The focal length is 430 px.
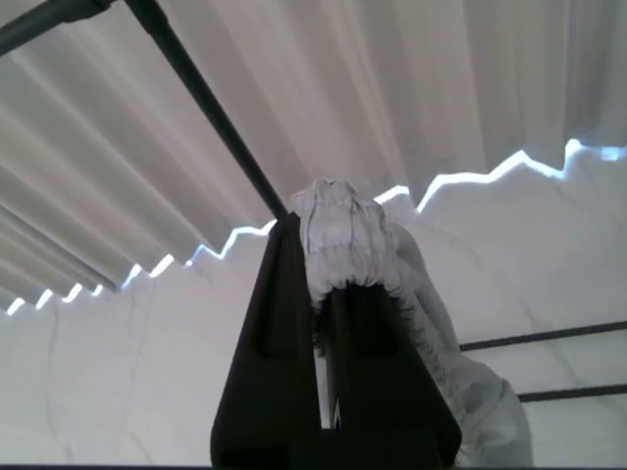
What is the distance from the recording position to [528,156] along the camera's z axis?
55.61 inches

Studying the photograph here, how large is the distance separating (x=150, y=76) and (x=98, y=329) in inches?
43.75

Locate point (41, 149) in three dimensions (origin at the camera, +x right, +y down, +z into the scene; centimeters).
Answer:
(-86.3, -27.2, 125.3)

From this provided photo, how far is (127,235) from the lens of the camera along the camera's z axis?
1.603 meters

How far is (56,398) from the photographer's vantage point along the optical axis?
156.4 centimetres

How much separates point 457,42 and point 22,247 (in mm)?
1691

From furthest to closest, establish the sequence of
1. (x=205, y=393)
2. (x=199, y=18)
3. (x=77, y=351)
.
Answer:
1. (x=77, y=351)
2. (x=205, y=393)
3. (x=199, y=18)

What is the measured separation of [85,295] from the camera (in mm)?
1831

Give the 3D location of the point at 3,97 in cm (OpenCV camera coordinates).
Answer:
(-87.9, -39.2, 110.8)

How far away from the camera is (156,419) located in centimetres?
137.9

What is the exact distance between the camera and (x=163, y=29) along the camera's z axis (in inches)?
15.58

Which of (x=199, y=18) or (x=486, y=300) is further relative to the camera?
(x=486, y=300)

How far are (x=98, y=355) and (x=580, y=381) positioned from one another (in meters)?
1.599

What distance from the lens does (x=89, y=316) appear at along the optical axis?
69.01 inches

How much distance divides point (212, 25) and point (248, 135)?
334 mm

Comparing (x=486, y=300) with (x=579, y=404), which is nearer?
(x=579, y=404)

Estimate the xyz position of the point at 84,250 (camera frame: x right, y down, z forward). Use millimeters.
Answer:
(-933, 61, 1630)

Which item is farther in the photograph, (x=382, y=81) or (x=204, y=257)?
(x=204, y=257)

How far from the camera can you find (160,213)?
1.530 meters

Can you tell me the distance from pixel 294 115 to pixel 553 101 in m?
0.708

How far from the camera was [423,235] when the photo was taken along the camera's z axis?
4.655 ft

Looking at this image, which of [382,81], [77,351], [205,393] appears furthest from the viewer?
[77,351]

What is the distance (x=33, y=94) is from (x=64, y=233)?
60.4 centimetres
